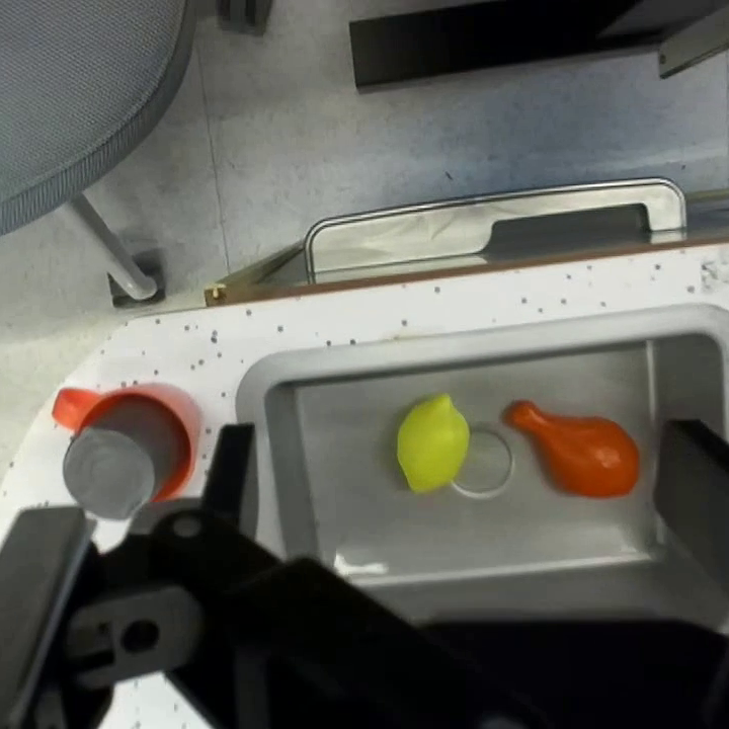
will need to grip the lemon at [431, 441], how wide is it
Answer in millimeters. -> 42 millimeters
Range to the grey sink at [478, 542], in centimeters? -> 44.2 centimeters
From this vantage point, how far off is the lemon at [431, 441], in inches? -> 15.6 inches
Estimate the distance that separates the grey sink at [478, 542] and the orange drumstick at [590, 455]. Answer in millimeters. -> 89 millimeters
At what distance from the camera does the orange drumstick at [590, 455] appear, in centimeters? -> 39.8 centimeters
